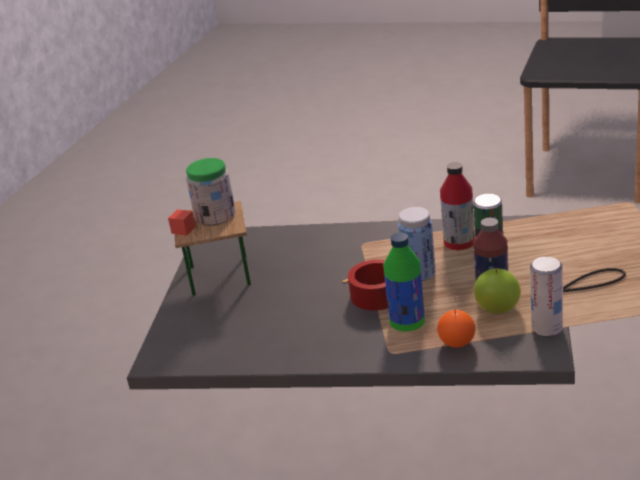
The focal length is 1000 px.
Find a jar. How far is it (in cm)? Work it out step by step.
Location: (210, 191)
Opposite edges: (204, 159), (216, 224)
Size in pixels = √((216 − 204)² + (224 − 159)²) = 66 px
Real size ≈ 12.7 cm
Distance = focal length × real size / size in pixels = 1000 × 12.7 / 66 = 192.4 cm
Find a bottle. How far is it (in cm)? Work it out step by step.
Location: (490, 248)
Opposite edges: (489, 218), (491, 268)
Size in pixels = √((491 − 489)² + (268 − 218)²) = 50 px
Real size ≈ 9.1 cm
Distance = focal length × real size / size in pixels = 1000 × 9.1 / 50 = 182.0 cm
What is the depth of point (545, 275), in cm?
164.8
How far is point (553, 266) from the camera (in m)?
1.657
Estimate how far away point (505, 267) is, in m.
1.822
